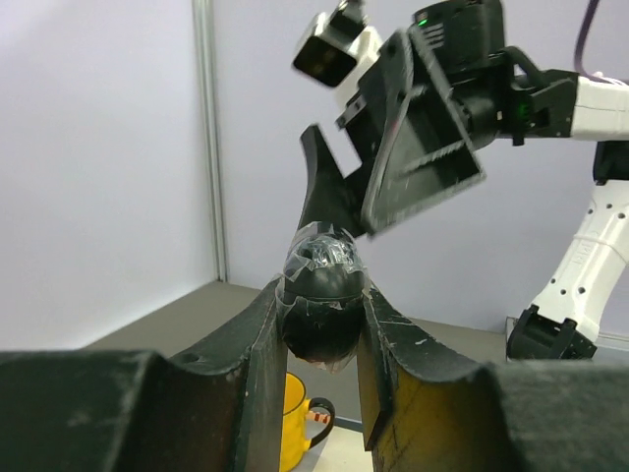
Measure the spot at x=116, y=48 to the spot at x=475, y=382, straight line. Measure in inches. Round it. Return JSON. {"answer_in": 35}
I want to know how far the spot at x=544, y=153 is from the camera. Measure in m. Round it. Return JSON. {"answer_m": 0.69}
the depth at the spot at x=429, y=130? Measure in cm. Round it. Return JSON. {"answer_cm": 23}
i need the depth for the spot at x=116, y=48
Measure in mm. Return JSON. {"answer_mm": 731}
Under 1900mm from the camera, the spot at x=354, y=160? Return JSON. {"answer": true}
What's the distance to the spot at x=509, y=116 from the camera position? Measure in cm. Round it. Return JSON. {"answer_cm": 32}
